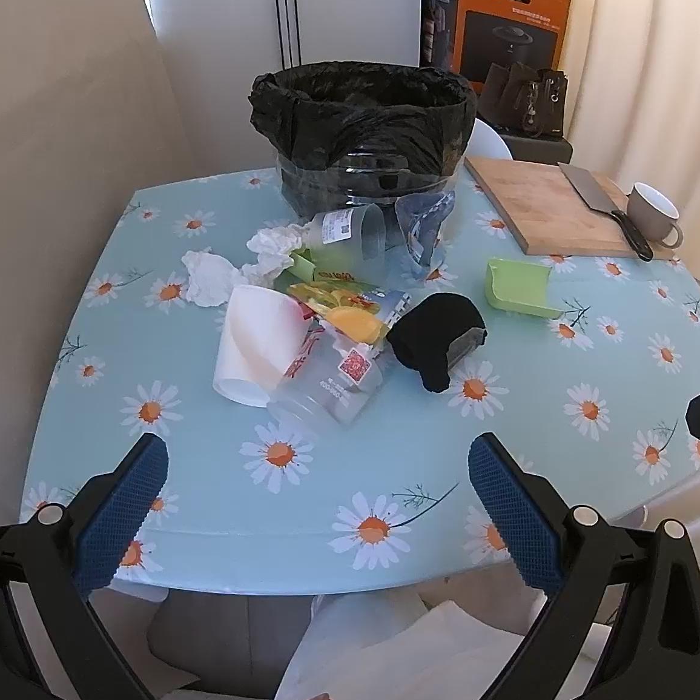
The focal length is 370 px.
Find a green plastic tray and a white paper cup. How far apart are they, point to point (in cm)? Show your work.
Green plastic tray: pixel (520, 289), depth ≈ 37.4 cm
White paper cup: pixel (256, 344), depth ≈ 31.0 cm
Difference across the image ≈ 28.5 cm
Depth difference = 37.4 - 31.0 = 6.4 cm
Distance = √(difference across the image² + depth difference²) = √(28.5² + 6.4²) = 29.2 cm
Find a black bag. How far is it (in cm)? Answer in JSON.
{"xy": [361, 114], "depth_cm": 29.3}
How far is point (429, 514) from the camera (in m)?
0.259
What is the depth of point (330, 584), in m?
0.231
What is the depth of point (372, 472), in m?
0.284
